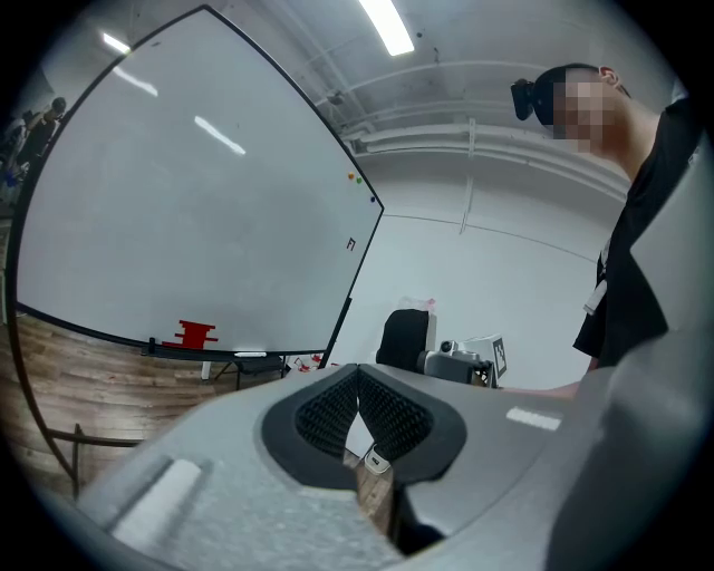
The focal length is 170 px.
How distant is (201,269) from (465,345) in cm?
59.3

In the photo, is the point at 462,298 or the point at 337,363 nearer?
the point at 462,298

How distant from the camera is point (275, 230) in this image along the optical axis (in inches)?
19.43

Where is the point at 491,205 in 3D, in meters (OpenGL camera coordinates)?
(1.298, 0.756, -1.290)

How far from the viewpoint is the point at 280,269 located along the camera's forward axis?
0.549m

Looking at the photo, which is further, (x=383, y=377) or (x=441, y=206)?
(x=441, y=206)

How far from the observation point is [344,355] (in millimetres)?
1518

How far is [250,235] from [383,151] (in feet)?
6.449

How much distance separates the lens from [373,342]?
1434 mm

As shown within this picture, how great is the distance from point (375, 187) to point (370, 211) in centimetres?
140.0

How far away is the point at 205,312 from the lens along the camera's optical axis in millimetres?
376

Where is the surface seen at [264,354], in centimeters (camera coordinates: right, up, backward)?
(-34.4, -26.4, -55.8)

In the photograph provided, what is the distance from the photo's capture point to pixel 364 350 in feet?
4.748

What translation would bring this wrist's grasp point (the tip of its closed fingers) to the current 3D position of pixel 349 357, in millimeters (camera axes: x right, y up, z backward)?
(-76, -633, -1377)

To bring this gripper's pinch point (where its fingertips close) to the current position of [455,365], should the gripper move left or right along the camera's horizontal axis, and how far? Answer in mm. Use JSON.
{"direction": "right", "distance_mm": 95}

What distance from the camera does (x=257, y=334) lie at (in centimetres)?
52.9

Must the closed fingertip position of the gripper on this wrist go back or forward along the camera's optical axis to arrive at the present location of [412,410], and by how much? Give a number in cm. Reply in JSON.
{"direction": "back", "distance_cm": 4.7}

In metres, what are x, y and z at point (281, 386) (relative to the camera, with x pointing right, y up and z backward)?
(-0.039, -0.053, -0.075)

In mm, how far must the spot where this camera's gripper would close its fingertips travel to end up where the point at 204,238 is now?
486

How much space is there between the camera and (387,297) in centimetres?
149.9

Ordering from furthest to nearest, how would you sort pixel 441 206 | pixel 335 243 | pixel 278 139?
pixel 441 206
pixel 335 243
pixel 278 139

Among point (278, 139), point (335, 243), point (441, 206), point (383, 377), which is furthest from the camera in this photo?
point (441, 206)

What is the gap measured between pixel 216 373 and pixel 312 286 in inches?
57.17

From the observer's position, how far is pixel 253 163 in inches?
14.60

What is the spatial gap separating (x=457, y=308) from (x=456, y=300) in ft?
0.210

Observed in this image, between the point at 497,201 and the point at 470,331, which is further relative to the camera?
the point at 497,201

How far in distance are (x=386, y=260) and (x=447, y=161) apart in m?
1.488
